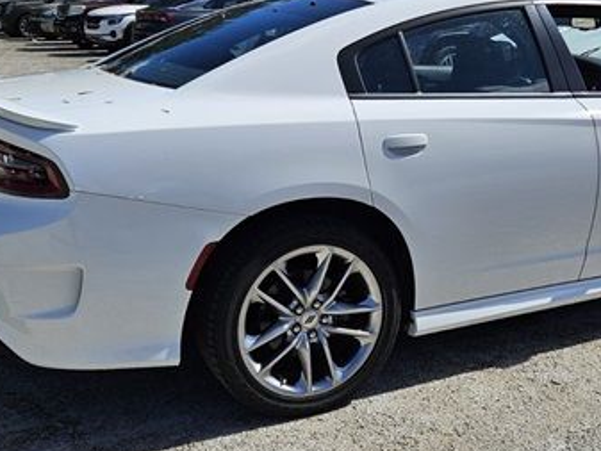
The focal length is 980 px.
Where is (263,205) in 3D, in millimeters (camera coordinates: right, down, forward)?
(-127, -68, 3411)

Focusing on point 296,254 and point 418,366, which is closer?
point 296,254

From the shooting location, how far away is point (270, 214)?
349 centimetres

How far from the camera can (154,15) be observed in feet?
62.8

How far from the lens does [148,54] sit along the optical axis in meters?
4.32

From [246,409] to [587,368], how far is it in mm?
1449

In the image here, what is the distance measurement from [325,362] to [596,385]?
1119 mm

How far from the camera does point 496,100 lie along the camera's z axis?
3838 mm

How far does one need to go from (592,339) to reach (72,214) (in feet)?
7.90

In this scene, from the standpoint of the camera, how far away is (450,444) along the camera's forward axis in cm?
347

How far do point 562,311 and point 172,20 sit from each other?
15.1 metres

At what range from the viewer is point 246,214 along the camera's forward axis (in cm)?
339

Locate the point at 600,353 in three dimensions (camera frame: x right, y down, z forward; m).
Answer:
(1.31, 0.56, 4.18)

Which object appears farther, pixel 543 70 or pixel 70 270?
pixel 543 70

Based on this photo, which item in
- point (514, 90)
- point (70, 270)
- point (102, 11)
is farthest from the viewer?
point (102, 11)

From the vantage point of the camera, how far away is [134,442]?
3596 mm

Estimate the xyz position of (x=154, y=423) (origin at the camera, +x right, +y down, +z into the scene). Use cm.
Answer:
(-54, 74, 373)

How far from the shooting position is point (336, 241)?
3555mm

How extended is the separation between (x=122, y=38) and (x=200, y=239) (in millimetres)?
19364

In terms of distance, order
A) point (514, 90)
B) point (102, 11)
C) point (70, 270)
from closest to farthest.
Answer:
point (70, 270)
point (514, 90)
point (102, 11)

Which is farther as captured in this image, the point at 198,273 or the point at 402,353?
the point at 402,353

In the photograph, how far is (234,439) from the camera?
3.58 meters

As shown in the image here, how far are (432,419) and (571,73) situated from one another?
1558mm
